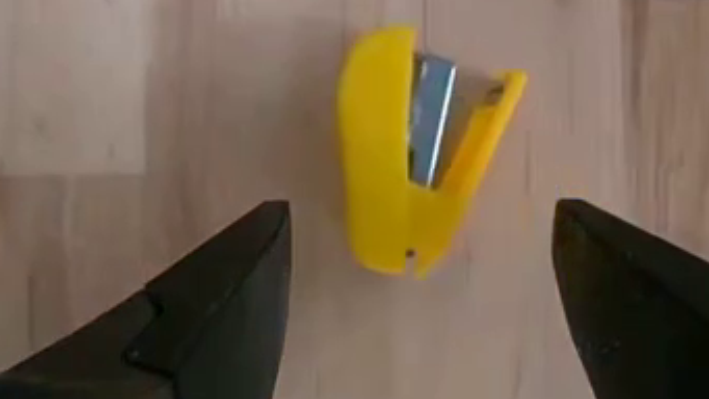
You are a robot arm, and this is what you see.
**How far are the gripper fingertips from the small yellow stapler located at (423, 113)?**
about 1.8 cm

